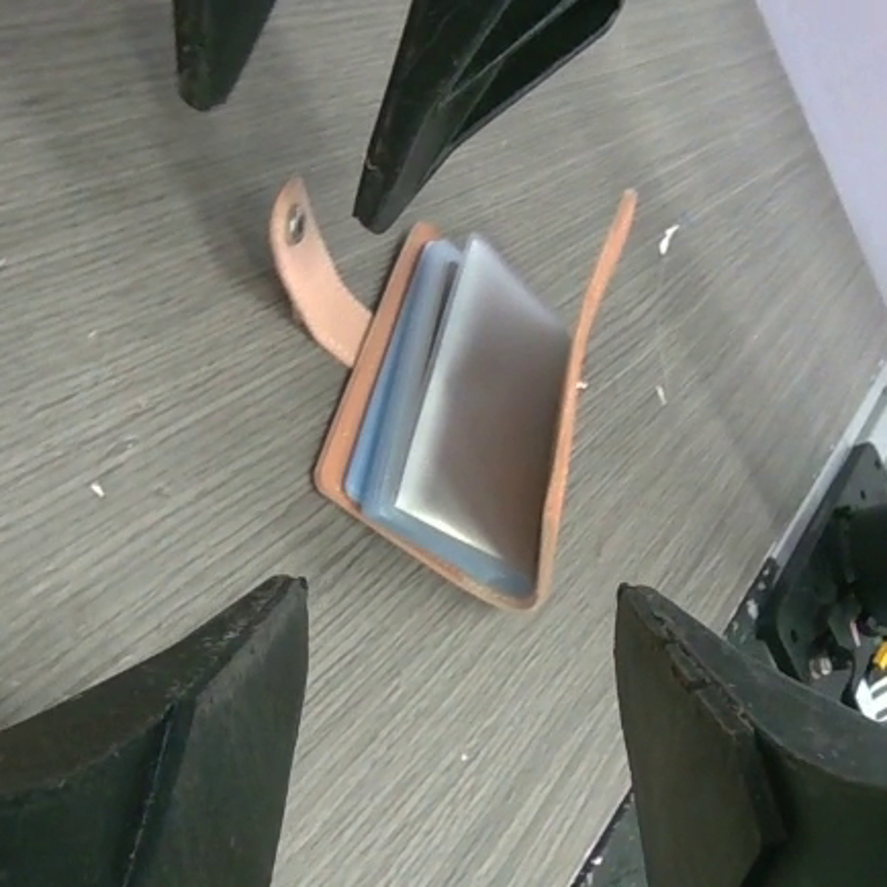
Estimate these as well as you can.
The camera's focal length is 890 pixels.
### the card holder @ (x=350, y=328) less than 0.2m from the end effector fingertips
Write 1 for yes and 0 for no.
1

